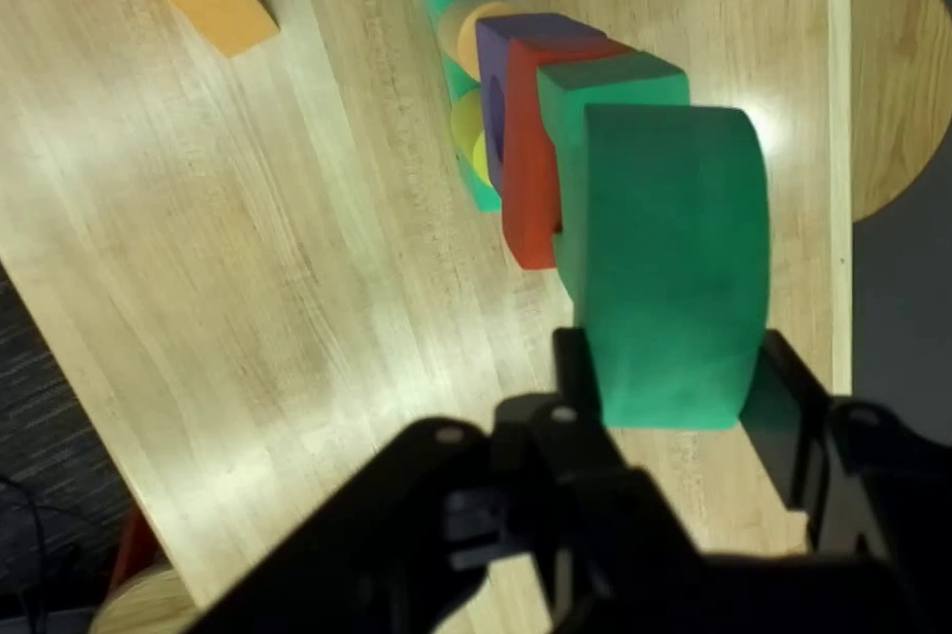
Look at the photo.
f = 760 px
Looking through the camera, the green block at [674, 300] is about 16 cm away.
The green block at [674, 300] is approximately 4 cm in width.
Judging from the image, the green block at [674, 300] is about 8 cm long.
